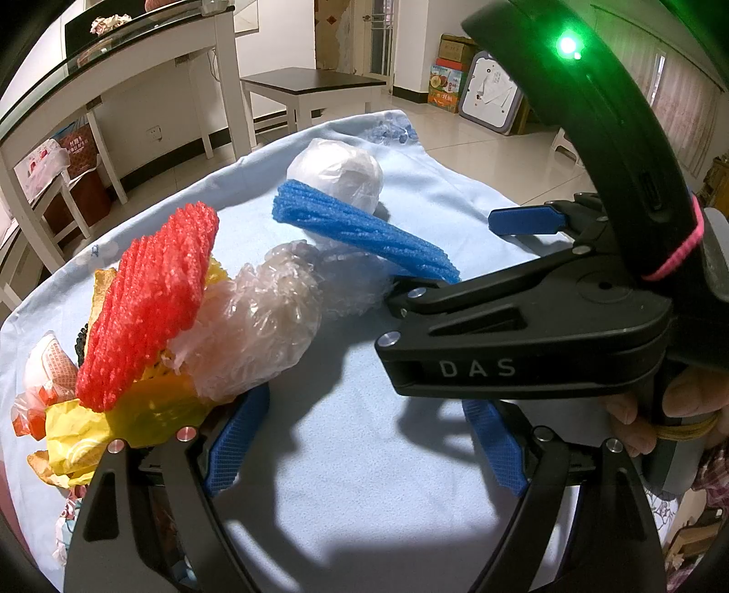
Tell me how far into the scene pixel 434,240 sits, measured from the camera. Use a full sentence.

The camera sees pixel 434,240 at a depth of 18.7 cm.

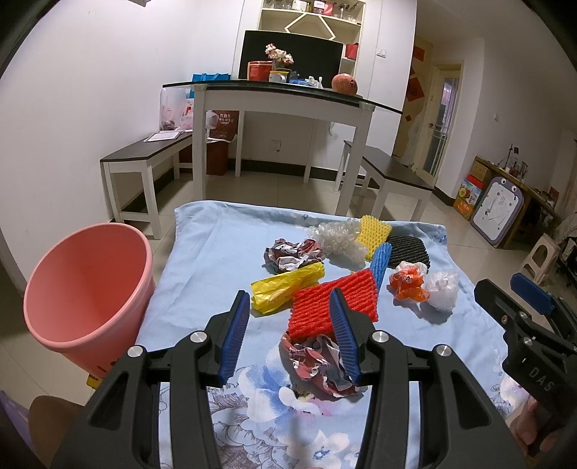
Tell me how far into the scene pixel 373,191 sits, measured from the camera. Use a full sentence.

The camera sees pixel 373,191 at a depth of 203.4 cm.

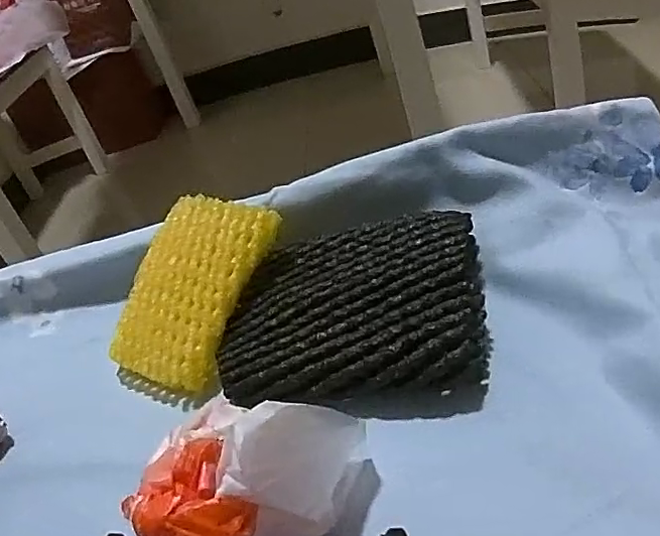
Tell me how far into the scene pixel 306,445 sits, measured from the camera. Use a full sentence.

The camera sees pixel 306,445 at a depth of 15.5 cm.

